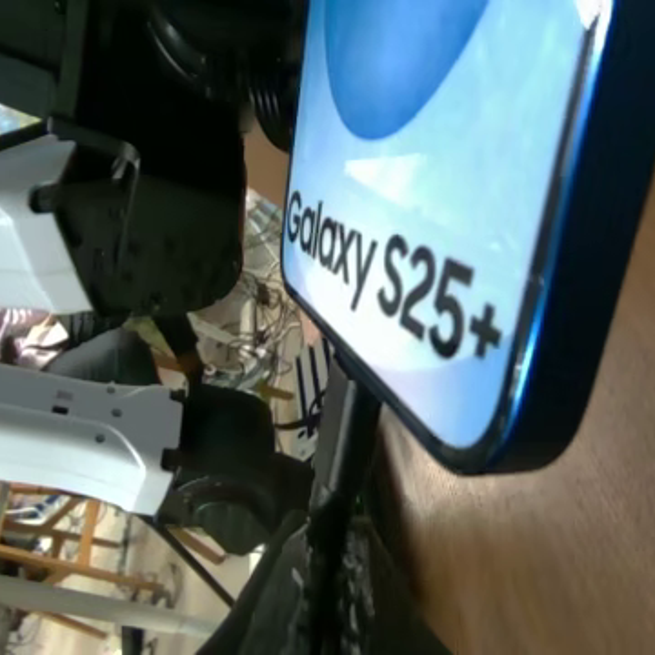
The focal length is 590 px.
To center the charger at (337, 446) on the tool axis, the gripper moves 0.1 cm right and 2.2 cm up.
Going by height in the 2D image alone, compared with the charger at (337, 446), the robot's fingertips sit lower.
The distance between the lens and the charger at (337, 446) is 8.1 cm.
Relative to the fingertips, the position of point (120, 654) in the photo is lower.
